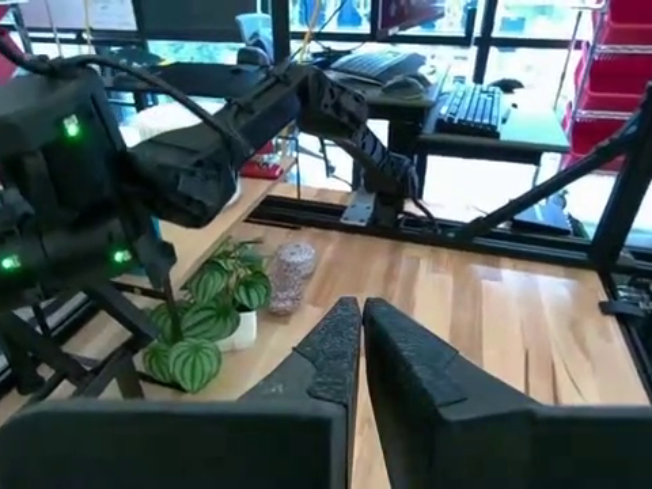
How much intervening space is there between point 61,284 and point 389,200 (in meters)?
0.60

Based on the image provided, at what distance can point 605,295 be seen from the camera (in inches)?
26.85

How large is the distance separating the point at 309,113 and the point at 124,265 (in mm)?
261

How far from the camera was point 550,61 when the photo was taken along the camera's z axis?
2803 mm

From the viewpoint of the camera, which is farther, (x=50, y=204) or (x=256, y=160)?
(x=256, y=160)

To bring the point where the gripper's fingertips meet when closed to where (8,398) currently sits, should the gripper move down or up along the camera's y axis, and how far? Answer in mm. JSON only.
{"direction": "down", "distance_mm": 157}

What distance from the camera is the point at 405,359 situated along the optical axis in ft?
0.24

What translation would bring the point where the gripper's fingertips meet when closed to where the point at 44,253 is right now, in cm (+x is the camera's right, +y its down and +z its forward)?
(-17.9, -1.5, 15.2)

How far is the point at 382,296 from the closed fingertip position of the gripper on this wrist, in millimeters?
574

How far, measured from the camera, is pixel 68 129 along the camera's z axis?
235 millimetres

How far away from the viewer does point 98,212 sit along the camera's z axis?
0.27m

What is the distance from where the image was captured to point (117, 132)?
26.6 cm

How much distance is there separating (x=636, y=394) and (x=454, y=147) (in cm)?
66.8

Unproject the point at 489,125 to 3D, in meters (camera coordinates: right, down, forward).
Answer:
(0.399, -0.291, 1.084)

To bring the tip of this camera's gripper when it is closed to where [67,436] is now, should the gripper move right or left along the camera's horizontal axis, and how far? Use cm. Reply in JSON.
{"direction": "left", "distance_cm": 2.8}

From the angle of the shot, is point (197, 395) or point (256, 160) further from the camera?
point (256, 160)

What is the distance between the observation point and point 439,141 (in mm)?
1051

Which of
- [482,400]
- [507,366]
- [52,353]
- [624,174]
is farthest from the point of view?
[624,174]

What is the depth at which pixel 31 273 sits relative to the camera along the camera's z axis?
0.26 m

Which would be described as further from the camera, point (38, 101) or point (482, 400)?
point (38, 101)

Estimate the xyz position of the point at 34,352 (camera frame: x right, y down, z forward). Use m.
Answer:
(-0.309, 0.115, 0.453)

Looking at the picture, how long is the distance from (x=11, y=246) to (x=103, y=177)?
0.225ft

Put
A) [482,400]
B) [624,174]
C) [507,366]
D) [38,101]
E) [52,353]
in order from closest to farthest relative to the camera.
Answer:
1. [482,400]
2. [38,101]
3. [52,353]
4. [507,366]
5. [624,174]

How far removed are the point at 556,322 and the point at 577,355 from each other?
64 mm

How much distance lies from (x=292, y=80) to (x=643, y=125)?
512 millimetres

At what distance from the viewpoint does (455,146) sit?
1.04m

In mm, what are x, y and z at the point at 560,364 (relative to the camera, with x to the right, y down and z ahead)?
(295, 152, 557)
